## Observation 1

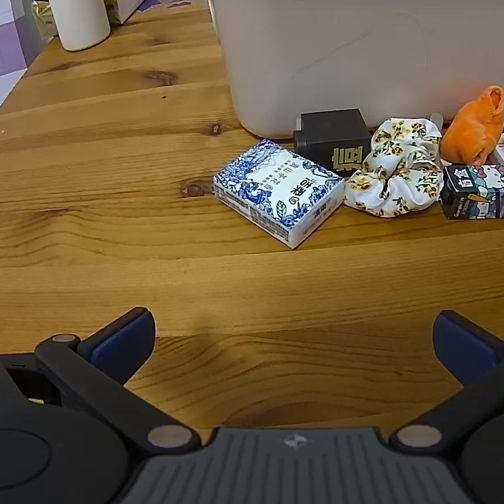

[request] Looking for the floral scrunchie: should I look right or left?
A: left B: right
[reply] B
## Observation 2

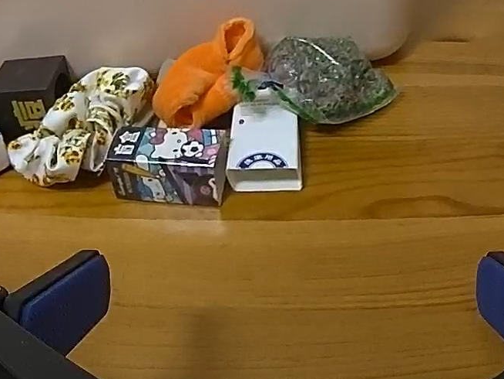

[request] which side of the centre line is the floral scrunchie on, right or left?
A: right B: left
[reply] B
